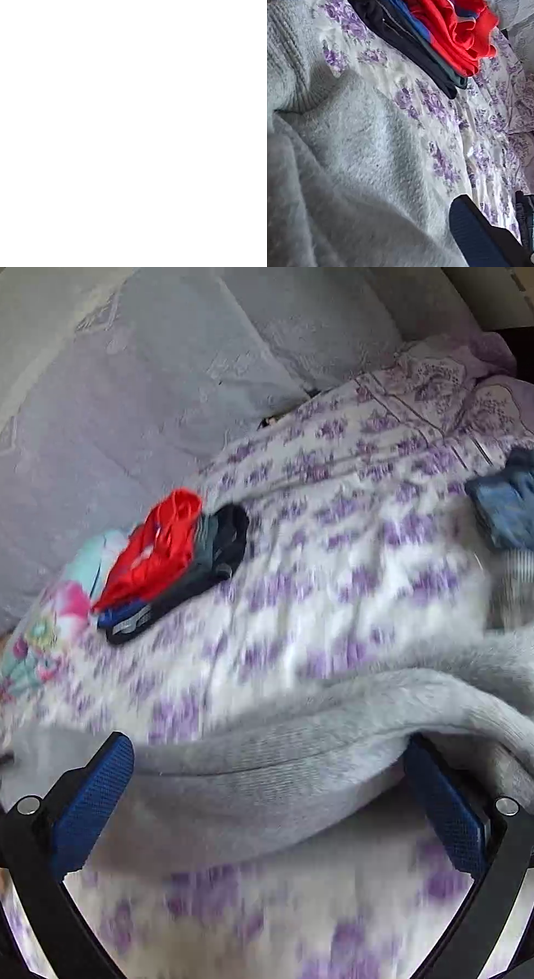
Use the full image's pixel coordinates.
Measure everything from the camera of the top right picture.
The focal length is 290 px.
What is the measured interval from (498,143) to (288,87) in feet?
2.125

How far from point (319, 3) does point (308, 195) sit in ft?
0.736

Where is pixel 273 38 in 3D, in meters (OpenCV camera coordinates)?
(-0.040, -0.032, 0.085)

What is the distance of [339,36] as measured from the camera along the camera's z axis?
25.1cm

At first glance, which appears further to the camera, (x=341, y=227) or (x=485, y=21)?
(x=485, y=21)

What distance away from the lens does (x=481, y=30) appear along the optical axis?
0.422m

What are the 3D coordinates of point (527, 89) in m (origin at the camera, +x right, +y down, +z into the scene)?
(0.419, -0.132, 0.870)

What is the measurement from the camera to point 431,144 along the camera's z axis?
1.024 feet

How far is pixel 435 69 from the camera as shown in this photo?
41.4cm

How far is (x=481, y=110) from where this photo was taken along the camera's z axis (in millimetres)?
647

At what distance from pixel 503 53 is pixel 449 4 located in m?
0.491

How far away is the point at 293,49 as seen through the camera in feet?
0.293

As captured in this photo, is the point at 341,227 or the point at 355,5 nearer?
the point at 341,227

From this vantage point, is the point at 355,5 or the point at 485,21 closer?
the point at 355,5

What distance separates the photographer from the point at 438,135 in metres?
0.346

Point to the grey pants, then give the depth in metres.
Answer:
(285, 186), 0.068 metres

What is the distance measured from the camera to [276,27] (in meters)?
0.085

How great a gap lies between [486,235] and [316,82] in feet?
0.257
